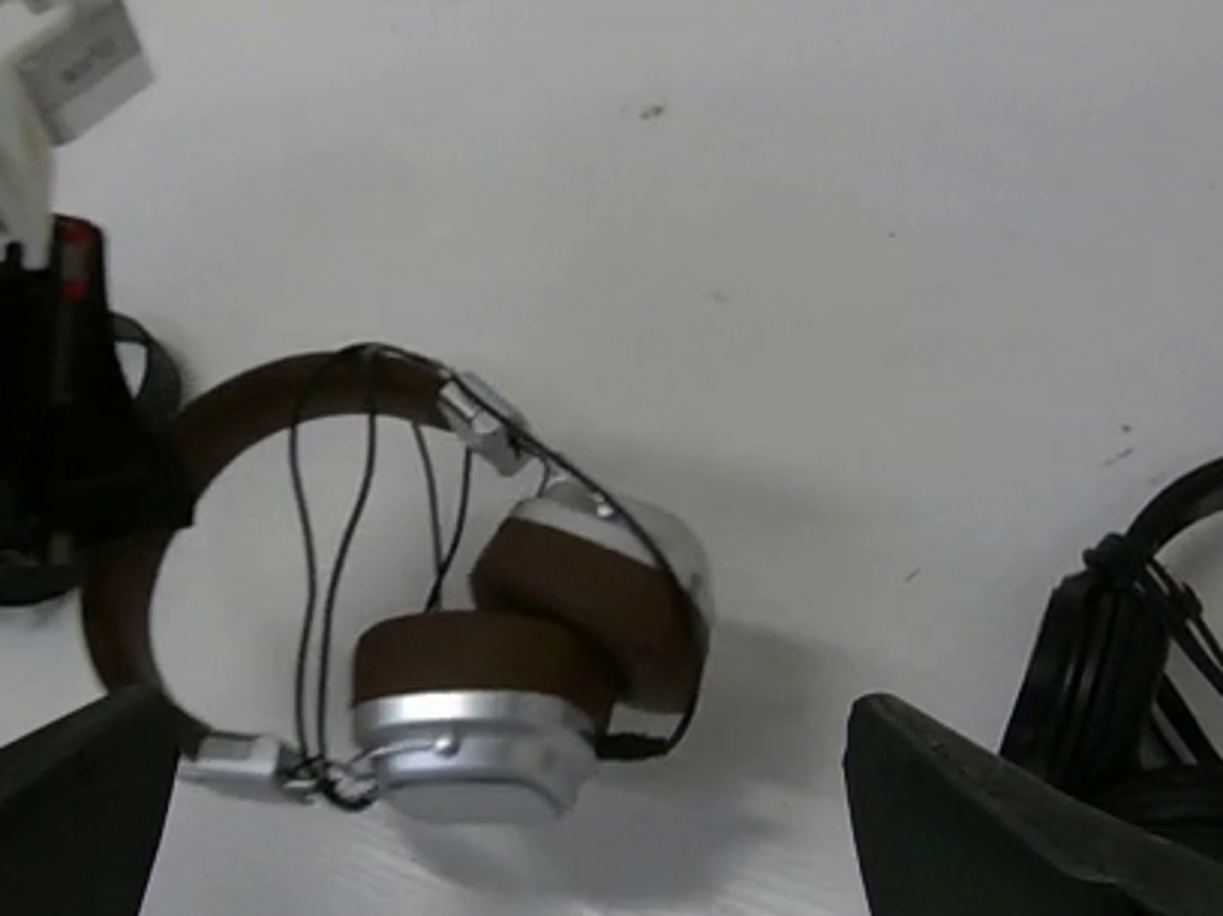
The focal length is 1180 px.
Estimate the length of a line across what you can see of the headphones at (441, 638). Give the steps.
Physical span ≈ 14.8 cm
Edges: (441, 364), (441, 821)
Span in the image = 821 - 364 = 457 px
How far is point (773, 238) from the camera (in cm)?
49.6
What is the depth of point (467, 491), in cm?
49.8
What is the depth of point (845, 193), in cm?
49.2
